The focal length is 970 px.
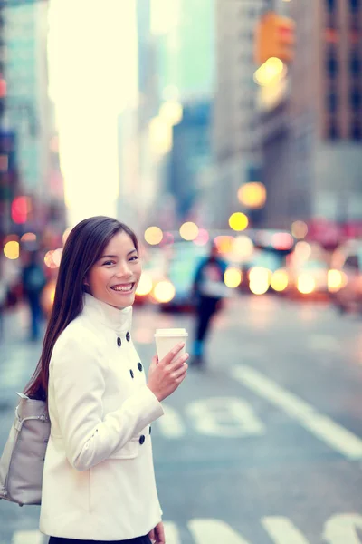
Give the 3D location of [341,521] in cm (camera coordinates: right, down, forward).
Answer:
(103, 159, 617)

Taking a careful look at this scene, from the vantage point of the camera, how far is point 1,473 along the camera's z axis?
319 centimetres

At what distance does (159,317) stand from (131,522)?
23325 mm

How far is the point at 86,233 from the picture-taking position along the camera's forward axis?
307 cm

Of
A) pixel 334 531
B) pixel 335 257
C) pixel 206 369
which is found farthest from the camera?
pixel 335 257

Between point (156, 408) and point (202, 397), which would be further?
point (202, 397)

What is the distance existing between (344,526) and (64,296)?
142 inches

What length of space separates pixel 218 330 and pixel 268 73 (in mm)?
7785

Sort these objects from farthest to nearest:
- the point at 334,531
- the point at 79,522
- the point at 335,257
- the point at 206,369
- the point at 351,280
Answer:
the point at 335,257
the point at 351,280
the point at 206,369
the point at 334,531
the point at 79,522

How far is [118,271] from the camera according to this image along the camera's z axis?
307 cm

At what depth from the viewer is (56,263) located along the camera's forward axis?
128 ft

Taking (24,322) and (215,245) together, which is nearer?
(215,245)

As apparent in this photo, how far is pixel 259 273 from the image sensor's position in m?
39.2

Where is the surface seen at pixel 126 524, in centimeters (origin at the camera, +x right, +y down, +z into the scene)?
(-17, 77, 295)

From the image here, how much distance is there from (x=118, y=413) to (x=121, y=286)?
1.38ft

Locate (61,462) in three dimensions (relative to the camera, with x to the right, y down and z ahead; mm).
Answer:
(-369, 586, 2969)

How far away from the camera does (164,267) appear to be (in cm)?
3041

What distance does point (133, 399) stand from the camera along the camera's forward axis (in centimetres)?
293

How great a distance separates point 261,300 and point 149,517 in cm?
3256

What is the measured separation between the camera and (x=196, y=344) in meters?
14.9

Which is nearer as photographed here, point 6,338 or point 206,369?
point 206,369

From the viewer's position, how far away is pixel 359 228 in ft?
243

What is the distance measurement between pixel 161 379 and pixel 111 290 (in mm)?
332
